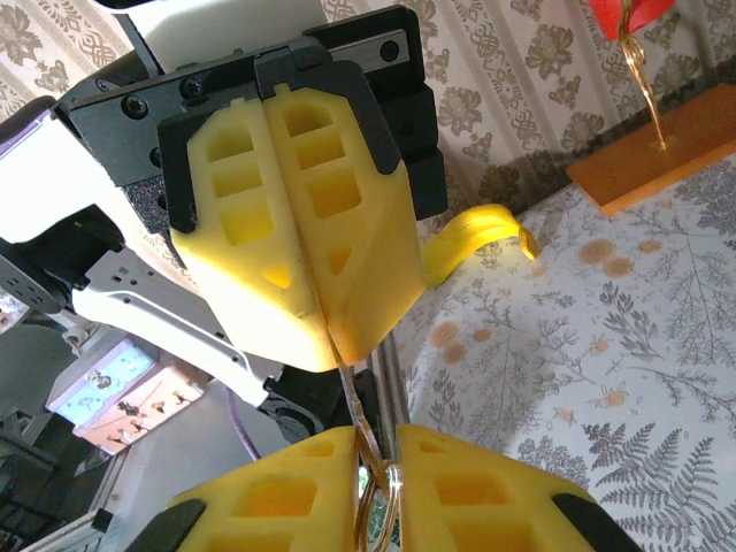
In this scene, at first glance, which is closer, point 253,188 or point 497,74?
point 253,188

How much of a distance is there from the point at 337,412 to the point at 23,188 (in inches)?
12.76

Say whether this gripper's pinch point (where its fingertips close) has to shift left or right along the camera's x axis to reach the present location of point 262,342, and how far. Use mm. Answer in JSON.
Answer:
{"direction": "left", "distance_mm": 24}

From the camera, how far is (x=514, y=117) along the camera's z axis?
65.6cm

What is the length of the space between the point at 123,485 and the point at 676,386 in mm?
798

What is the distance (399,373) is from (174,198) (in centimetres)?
49.6

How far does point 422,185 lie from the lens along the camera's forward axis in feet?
0.507

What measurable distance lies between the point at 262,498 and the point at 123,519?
2.523 feet

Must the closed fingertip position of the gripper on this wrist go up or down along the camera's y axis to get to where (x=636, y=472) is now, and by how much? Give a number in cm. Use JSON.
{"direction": "down", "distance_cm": 11.3}

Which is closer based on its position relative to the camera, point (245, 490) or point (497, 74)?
point (245, 490)

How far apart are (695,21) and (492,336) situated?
521 mm

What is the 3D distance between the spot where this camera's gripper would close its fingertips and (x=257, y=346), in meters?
0.034

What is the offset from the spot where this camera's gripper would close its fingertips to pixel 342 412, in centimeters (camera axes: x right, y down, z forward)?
(-3.2, 10.6, 37.4)

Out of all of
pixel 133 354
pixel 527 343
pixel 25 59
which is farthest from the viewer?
pixel 133 354

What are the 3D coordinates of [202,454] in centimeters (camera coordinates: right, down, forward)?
(-25.7, 27.3, 68.0)

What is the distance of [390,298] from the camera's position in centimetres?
9.3

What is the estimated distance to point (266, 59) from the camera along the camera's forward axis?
115 mm

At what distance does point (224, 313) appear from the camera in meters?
0.097

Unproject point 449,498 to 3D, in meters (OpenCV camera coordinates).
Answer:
(0.012, 0.035, 0.071)

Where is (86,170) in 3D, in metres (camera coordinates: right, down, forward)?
(-0.169, -0.062, 0.264)

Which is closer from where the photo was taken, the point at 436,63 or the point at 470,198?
the point at 436,63

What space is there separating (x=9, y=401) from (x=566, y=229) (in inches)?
129.25

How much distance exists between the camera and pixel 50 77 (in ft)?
1.907

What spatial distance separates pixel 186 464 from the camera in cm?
68.5

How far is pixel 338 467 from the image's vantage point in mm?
72

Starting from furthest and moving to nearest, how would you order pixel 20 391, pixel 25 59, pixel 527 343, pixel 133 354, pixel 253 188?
pixel 20 391 → pixel 133 354 → pixel 25 59 → pixel 527 343 → pixel 253 188

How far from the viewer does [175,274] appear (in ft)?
2.234
